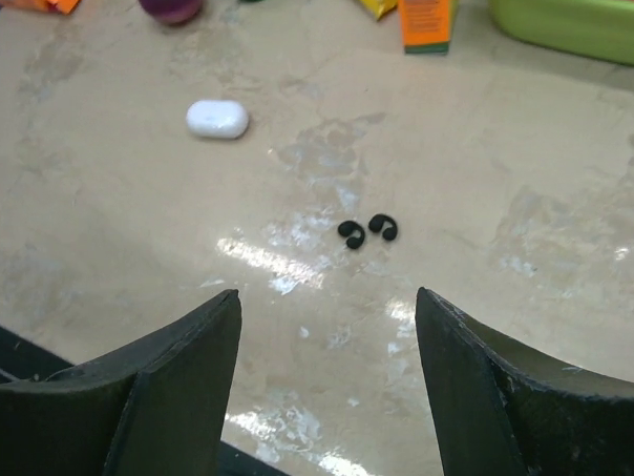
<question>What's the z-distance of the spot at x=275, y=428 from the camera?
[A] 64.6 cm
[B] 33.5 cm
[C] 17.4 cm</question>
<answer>B</answer>
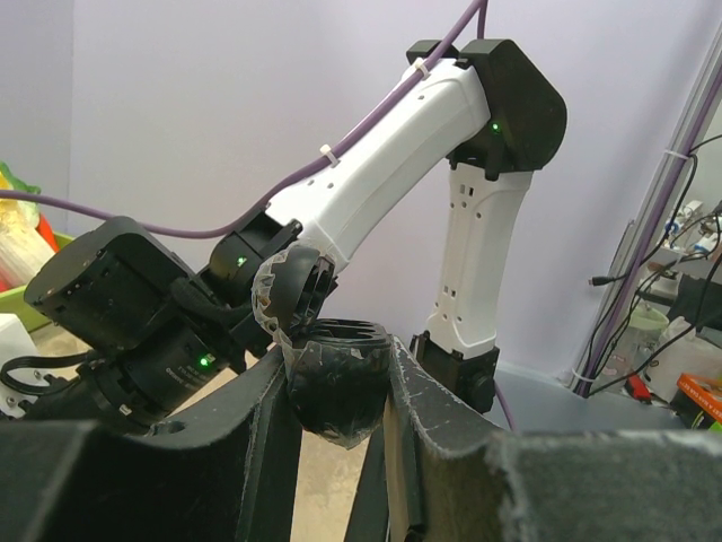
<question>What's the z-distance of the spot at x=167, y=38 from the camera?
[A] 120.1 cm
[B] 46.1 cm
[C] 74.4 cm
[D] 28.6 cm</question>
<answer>C</answer>
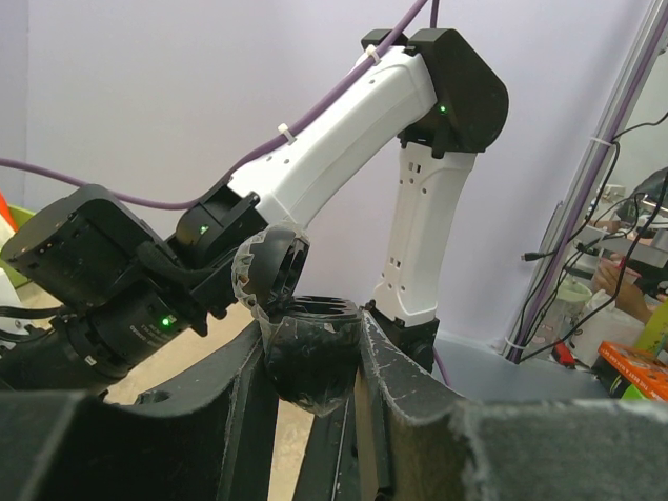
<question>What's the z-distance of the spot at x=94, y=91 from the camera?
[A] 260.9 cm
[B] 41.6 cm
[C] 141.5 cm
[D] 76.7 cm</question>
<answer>D</answer>
